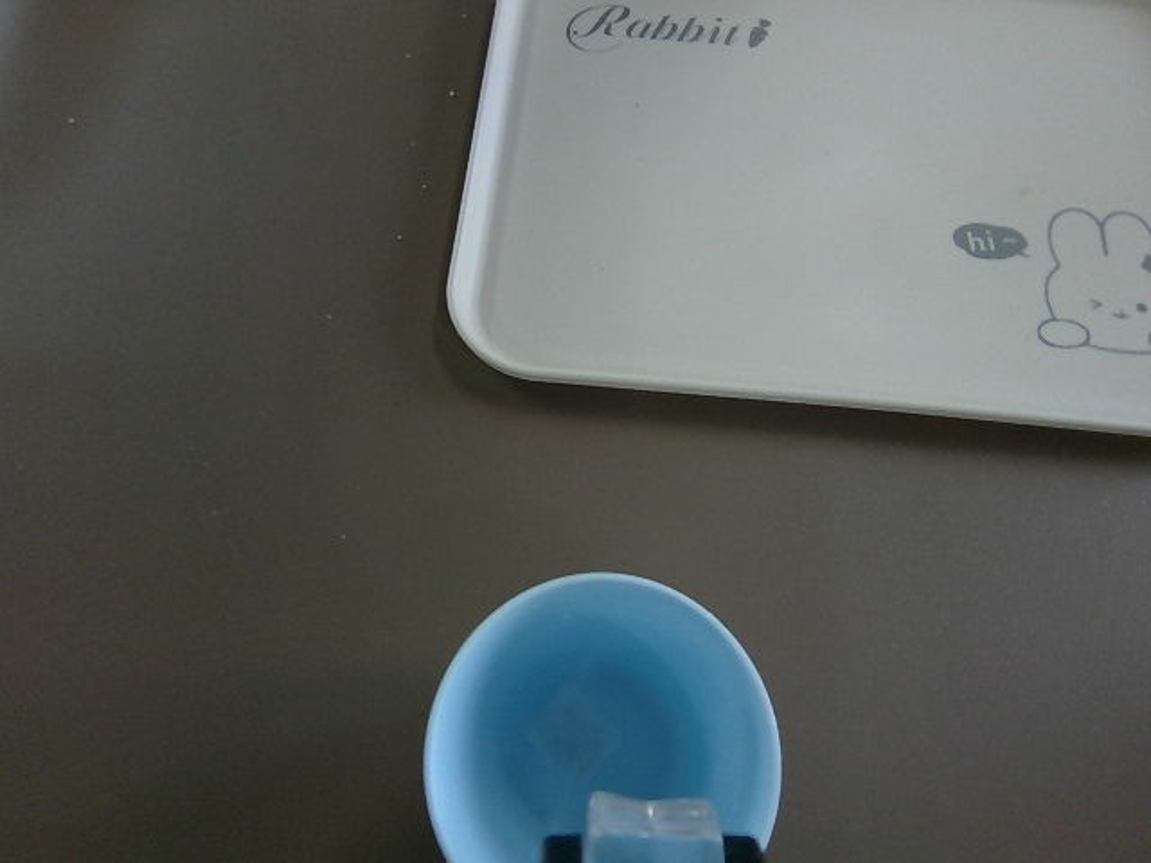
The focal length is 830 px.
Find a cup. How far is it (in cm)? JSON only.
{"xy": [601, 682], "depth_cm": 25.1}
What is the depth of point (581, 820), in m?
0.243
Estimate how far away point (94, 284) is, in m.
0.311
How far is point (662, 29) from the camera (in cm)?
35.9
